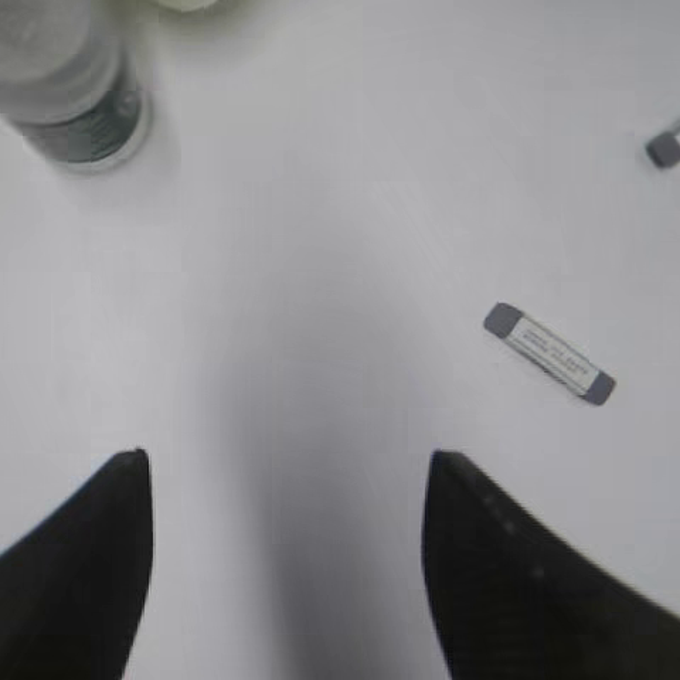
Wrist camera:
Would moving the gripper 30 centimetres in its pointing direction leave it still before the bottle at pixel (53,72)? (Y/N)
Answer:
N
Is the bottle at pixel (53,72) higher or lower than the gripper's aim point in the wrist camera, and by what distance? Measure in cm. Just the number. Positive means down.
Answer:
-6.5
How far must the arm move sideways so the gripper is aligned with the bottle at pixel (53,72)? Measure in cm. Just the number. Count right as positive.
Answer:
-7.5
